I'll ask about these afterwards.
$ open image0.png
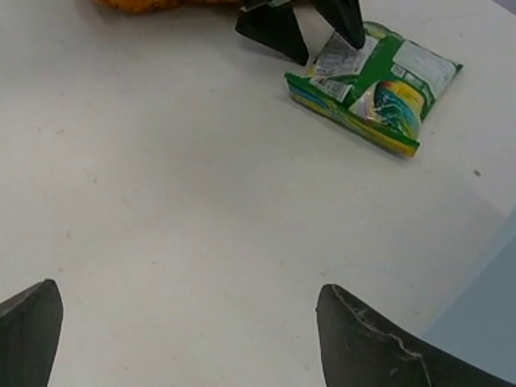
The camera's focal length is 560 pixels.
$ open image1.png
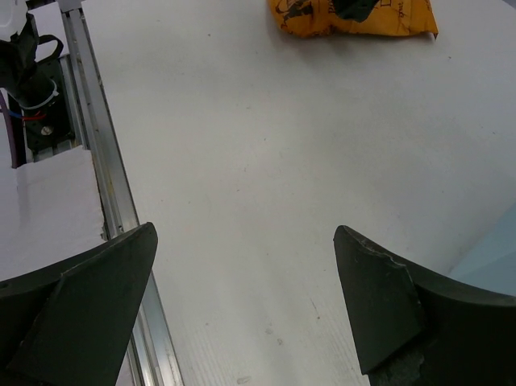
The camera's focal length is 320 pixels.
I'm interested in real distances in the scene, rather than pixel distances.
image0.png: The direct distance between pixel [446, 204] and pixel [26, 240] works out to 35.0 cm.
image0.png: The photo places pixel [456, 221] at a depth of 48.2 cm.
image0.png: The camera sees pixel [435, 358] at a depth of 9.6 cm.
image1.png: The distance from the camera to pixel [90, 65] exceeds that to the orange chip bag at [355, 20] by 12.2 cm.
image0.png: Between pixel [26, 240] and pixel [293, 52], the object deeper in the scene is pixel [293, 52].
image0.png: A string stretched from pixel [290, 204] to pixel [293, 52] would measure 17.5 cm.
